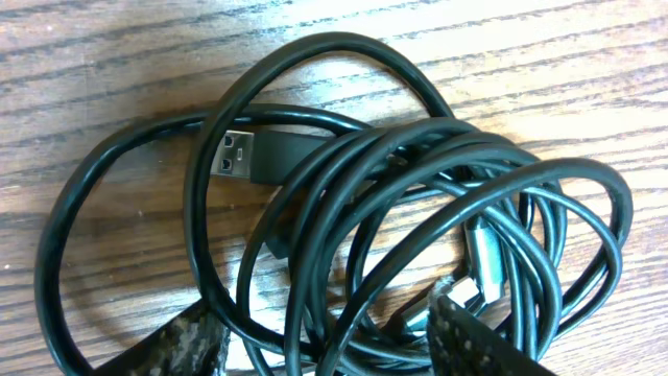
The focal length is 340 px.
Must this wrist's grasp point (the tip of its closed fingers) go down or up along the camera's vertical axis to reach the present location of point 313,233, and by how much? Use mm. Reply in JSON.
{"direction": "up", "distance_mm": 23}

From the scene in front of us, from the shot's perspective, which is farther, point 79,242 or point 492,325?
point 492,325

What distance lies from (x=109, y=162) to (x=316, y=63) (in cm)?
6.0

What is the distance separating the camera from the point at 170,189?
93 mm

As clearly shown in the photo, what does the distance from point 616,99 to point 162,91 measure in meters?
0.152

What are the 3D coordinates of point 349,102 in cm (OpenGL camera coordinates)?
(0.4, 2.5, -9.9)

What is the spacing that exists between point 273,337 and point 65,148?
0.242 ft

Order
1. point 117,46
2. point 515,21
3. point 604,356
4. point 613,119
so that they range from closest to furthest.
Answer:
point 117,46
point 515,21
point 613,119
point 604,356

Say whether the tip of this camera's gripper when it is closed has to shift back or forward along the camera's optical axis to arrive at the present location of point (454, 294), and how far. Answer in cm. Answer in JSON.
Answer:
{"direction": "forward", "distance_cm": 2.6}

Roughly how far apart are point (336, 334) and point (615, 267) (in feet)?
0.322

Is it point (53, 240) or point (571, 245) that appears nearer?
point (53, 240)

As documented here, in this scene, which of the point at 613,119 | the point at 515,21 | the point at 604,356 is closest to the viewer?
the point at 515,21

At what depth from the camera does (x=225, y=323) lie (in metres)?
0.090

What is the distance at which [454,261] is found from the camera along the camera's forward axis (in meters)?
0.124

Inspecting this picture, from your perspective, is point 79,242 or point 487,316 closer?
point 79,242

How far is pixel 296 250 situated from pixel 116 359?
0.142ft

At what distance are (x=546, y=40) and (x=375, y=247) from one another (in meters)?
0.088

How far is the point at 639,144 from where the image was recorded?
0.432 ft

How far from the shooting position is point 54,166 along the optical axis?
0.278ft

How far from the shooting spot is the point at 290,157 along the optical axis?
9.1cm

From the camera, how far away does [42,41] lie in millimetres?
77

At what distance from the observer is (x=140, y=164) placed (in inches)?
3.52

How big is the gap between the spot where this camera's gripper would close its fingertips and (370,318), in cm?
3.2

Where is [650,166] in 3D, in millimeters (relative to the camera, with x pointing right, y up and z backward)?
(128, 9, -136)

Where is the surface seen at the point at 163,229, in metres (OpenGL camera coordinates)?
(-0.049, -0.012, -0.095)

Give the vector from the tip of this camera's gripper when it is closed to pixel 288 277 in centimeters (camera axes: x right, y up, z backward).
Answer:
(-1.4, 0.5, -1.4)

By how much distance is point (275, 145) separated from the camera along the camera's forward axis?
9.0cm
